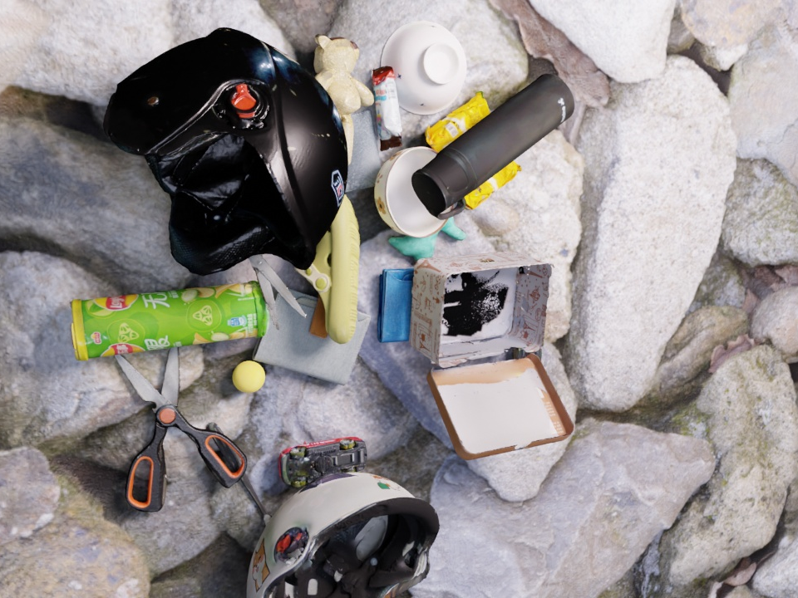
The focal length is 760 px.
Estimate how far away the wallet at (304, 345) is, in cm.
98.8
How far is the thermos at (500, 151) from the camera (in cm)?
97.5
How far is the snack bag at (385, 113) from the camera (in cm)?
96.1
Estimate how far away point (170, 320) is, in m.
0.865
